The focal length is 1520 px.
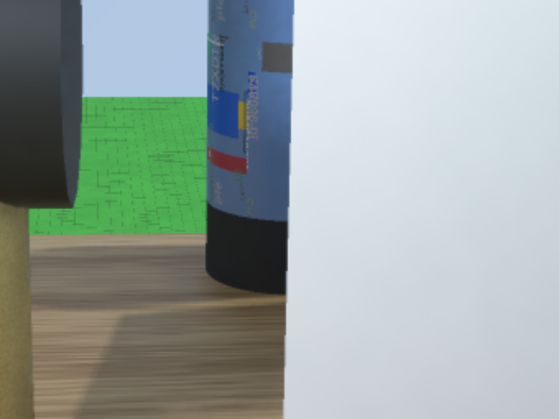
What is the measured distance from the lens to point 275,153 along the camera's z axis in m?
0.771

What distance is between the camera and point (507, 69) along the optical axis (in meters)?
0.444

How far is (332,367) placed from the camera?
1.551ft

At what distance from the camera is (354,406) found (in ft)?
1.561

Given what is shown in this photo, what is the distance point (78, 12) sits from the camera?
484 millimetres

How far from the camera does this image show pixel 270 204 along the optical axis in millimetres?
779

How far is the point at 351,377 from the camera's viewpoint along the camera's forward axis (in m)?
0.473

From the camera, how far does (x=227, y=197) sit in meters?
0.791

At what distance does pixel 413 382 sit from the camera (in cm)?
47.2
